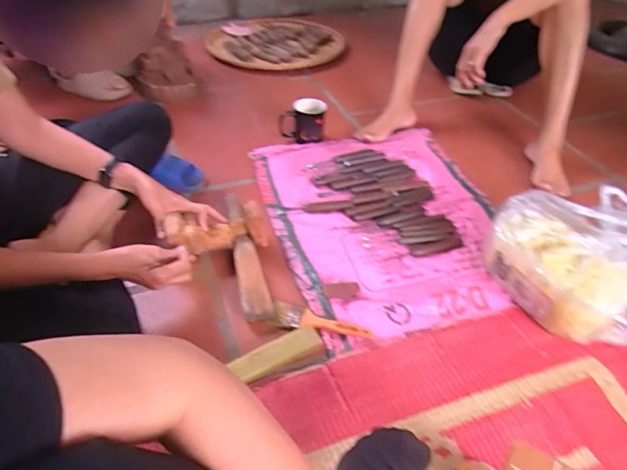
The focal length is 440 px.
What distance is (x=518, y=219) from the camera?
2.564 ft

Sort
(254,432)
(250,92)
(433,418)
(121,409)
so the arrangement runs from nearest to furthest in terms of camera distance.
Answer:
(121,409) < (254,432) < (433,418) < (250,92)

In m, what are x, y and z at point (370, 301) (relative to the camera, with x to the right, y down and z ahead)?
(0.100, 0.117, 0.768)

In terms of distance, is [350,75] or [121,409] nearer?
[121,409]

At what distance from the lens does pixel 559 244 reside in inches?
29.81

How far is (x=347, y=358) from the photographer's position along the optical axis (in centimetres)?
69.1

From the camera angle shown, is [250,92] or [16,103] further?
[250,92]

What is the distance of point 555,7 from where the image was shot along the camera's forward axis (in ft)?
3.29

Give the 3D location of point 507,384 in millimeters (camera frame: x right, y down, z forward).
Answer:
(294, 227, 666)

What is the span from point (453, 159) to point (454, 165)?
0.104 feet

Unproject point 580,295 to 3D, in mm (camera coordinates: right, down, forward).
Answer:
(413, 94, 688)

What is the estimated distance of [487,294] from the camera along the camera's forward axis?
797 mm

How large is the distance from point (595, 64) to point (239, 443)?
173.8cm

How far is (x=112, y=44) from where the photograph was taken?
3.551 feet

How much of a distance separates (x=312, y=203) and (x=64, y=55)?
0.71 meters

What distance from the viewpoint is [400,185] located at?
3.351 ft

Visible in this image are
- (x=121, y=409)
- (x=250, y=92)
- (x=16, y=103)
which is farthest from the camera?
(x=250, y=92)

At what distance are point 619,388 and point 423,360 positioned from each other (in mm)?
292

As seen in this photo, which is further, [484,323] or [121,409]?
[484,323]

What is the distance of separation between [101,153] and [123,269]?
10.34 inches

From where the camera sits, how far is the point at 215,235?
2.660ft

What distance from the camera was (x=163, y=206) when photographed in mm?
795

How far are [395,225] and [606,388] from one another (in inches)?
17.72
